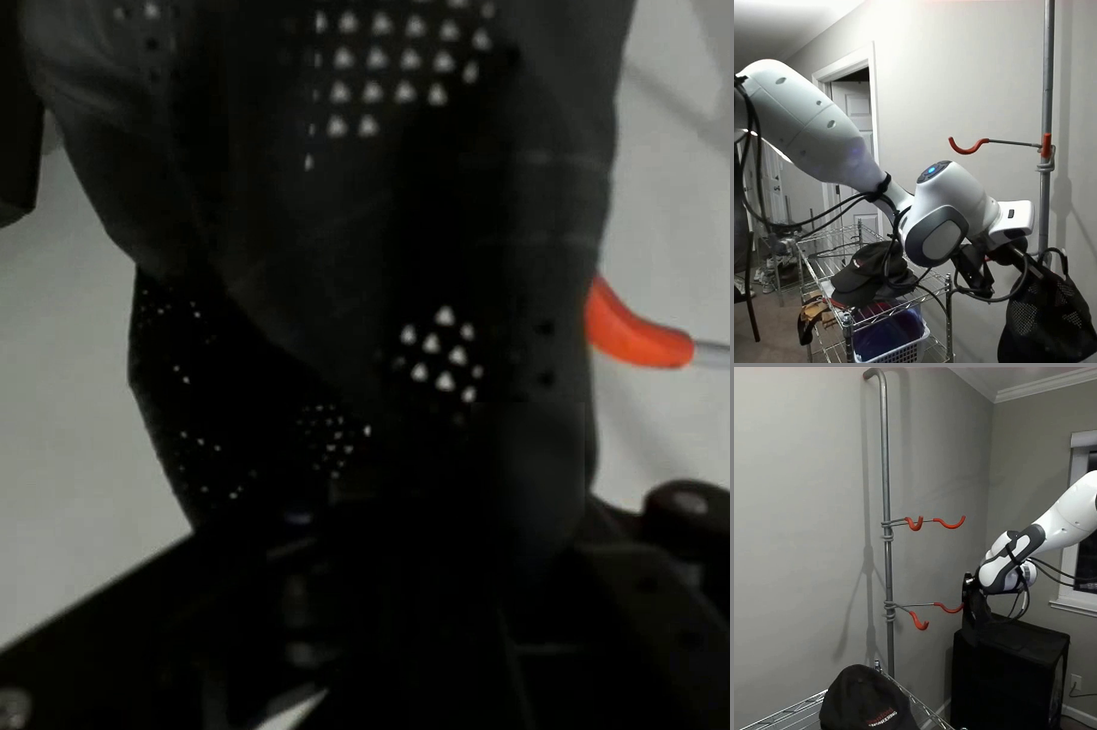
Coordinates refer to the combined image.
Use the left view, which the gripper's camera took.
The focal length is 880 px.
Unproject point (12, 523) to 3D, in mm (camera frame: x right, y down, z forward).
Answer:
(-346, 156, 832)

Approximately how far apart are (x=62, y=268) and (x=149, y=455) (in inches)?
10.78

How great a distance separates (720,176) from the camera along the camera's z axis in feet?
2.155

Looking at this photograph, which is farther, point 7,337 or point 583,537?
point 7,337

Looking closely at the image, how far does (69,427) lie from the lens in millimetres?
846

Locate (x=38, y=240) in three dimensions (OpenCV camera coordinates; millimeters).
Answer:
(-371, -142, 971)

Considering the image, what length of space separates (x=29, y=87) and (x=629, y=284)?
599 millimetres

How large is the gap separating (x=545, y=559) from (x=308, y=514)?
3.2cm

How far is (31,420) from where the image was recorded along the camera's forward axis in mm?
873

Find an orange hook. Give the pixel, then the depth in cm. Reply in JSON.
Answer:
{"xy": [639, 335], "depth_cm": 28.3}

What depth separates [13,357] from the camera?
3.017 feet

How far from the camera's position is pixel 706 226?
648 millimetres

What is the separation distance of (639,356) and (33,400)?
0.734 m

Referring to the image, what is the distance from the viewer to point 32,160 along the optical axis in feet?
2.734

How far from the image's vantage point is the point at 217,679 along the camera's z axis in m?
0.106

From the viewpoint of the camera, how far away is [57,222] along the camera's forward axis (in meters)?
0.971

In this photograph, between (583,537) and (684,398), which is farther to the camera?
(684,398)

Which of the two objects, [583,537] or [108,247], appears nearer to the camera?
[583,537]
